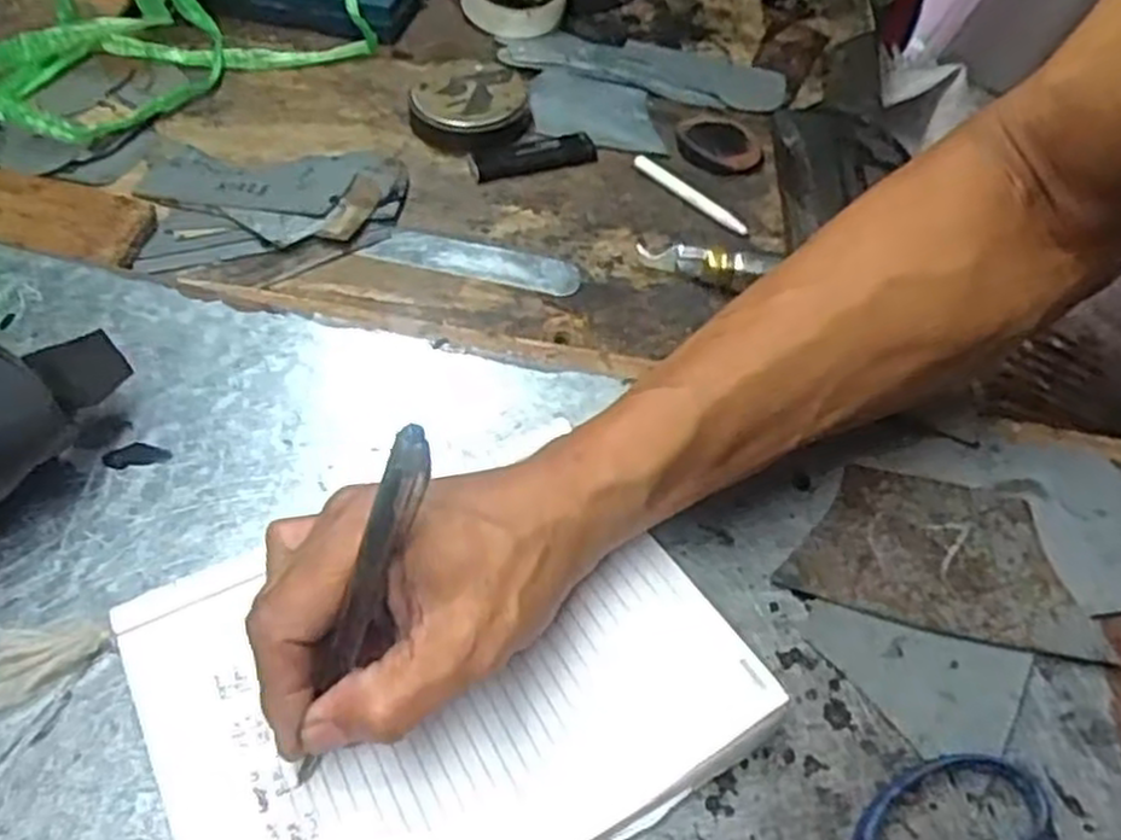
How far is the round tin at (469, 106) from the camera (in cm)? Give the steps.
Edge pixels: (408, 108), (530, 108)
Actual size across the line of sight ≈ 8.0 cm
Apparent size = 530 − 408 = 122 px
Focal length ≈ 890 px
Distance = focal length × actual size ÷ apparent size = 890 × 8.0 ÷ 122 = 58.4 cm
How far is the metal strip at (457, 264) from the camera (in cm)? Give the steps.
Edge pixels: (375, 242), (581, 286)
Actual size across the line of sight ≈ 11.9 cm
Apparent size = √((581 − 375)² + (286 − 242)²) = 211 px
Distance = focal length × actual size ÷ apparent size = 890 × 11.9 ÷ 211 = 50.2 cm
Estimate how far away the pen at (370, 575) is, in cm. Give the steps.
Edge pixels: (420, 425), (320, 693)
Actual size across the line of sight ≈ 8.9 cm
Apparent size = √((420 − 320)² + (693 − 425)²) = 286 px
Distance = focal length × actual size ÷ apparent size = 890 × 8.9 ÷ 286 = 27.7 cm
